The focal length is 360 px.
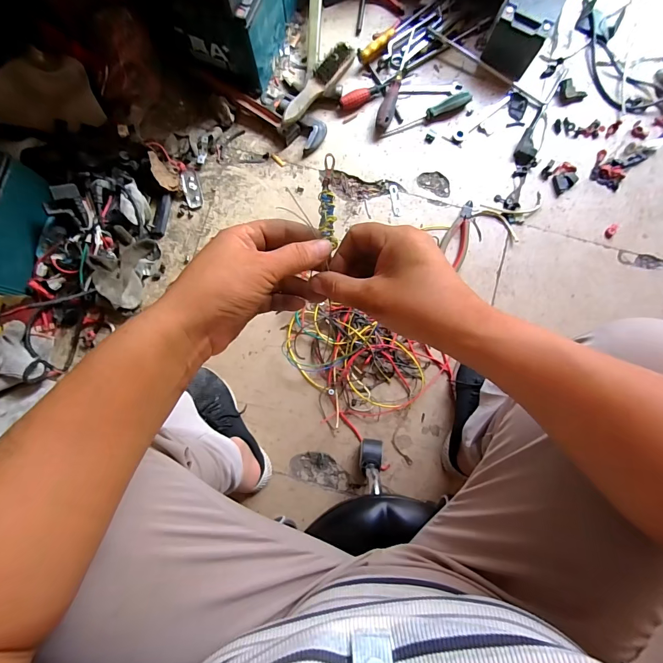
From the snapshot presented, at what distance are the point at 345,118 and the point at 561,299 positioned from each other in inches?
22.44

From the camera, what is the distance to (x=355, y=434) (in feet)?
2.220

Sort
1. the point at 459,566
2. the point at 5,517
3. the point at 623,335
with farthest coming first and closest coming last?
the point at 459,566, the point at 623,335, the point at 5,517

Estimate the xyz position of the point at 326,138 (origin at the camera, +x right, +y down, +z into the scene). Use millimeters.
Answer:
(-11, -399, 750)

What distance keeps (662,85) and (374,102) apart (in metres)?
0.590

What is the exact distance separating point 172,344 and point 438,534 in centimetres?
35.5

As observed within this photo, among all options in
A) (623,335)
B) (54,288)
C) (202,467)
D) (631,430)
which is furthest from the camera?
(54,288)

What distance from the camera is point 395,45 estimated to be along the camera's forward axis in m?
0.748

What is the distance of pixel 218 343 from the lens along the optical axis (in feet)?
0.847

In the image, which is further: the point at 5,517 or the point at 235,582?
the point at 235,582

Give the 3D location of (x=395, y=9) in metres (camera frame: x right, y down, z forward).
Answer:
(0.137, -0.690, 0.778)

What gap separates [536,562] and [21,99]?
0.980 metres

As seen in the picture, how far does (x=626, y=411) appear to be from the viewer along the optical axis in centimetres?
20.8

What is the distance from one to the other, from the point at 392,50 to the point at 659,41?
1.831 ft

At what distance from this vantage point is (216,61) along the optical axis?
0.703 m

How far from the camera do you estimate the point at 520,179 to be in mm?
740

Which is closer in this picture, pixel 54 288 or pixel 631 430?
pixel 631 430

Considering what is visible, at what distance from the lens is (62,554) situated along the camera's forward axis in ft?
0.666

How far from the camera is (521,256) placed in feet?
2.374

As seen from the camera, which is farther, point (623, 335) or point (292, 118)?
point (292, 118)

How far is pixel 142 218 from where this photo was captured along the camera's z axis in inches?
27.88

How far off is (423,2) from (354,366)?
2.588ft

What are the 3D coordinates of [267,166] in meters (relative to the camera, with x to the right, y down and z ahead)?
(-0.130, -0.338, 0.745)
